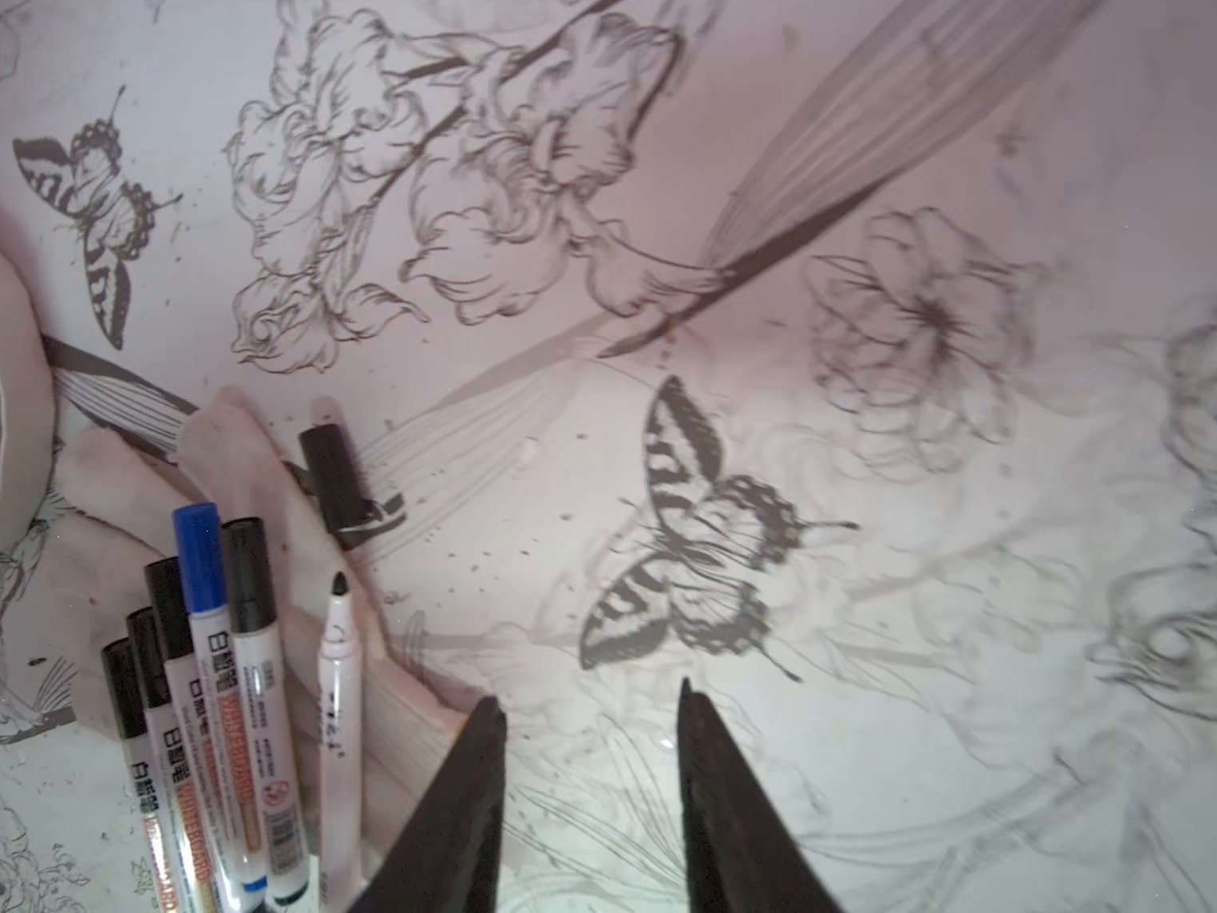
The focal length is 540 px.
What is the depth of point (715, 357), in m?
0.157
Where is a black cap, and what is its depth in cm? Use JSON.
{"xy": [246, 563], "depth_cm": 17.9}
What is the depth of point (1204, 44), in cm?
12.1
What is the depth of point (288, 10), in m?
0.188
